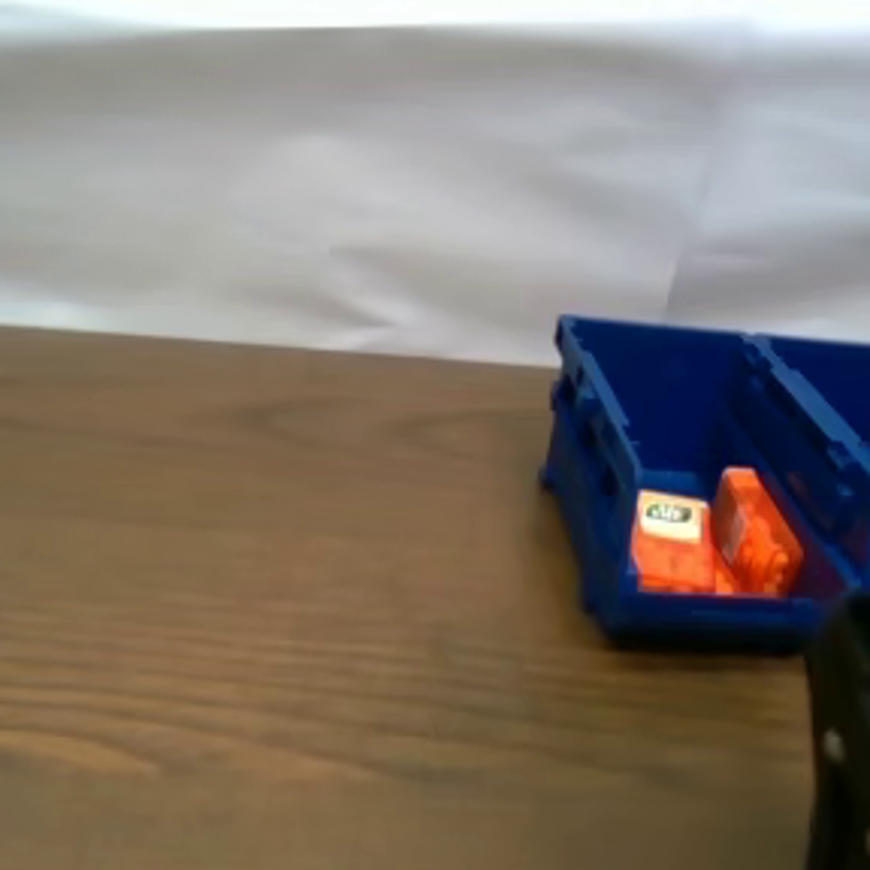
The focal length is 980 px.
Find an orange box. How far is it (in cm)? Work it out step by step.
Location: (759, 548)
Opposite edges: (719, 481), (784, 593)
Span in the image = √((784 - 719)² + (593 - 481)²) = 129 px
Real span ≈ 5.5 cm
Depth = focal length × real span / span in the image = 980 × 5.5 / 129 = 41.8 cm
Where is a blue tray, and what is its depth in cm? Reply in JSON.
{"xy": [684, 403], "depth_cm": 49.1}
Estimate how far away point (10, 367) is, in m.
0.539
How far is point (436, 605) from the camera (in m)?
0.403
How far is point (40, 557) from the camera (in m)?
0.400
